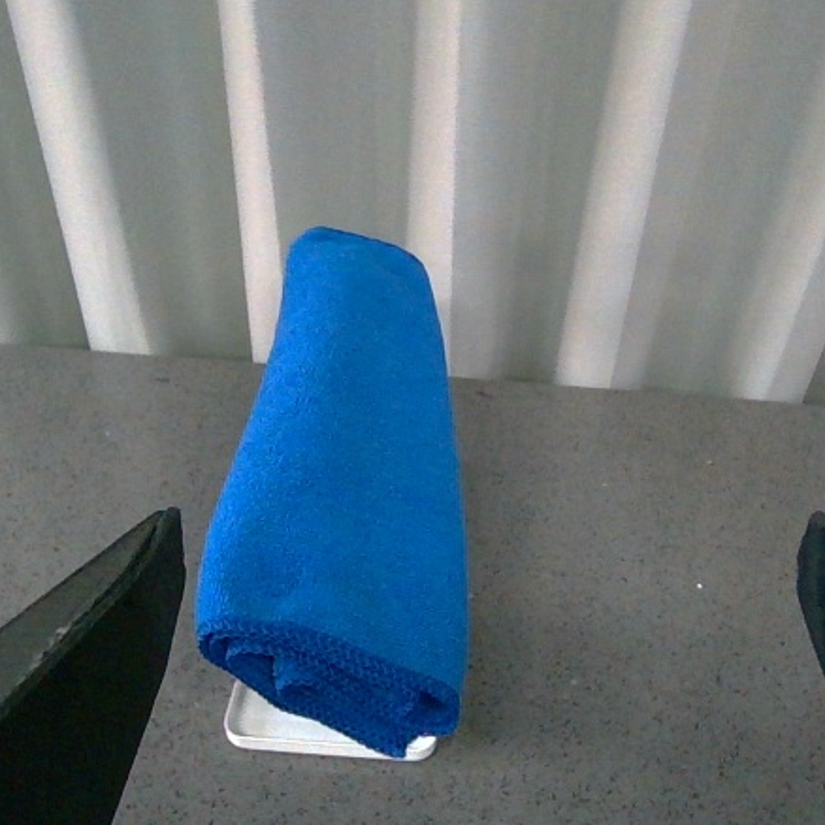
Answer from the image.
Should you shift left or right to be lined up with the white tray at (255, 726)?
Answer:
Should be left.
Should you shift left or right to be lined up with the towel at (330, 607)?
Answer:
Should be left.
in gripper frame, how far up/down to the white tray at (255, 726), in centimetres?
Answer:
Move 26.5 centimetres down.
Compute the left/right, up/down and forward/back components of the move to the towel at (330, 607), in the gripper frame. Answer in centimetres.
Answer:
Go 3.9 centimetres left, 13.2 centimetres down and 11.3 centimetres forward.
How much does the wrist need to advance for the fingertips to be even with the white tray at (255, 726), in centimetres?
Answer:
Roughly 16.0 centimetres ahead of the tips.
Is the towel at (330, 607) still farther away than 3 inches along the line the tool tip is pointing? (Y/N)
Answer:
Y.
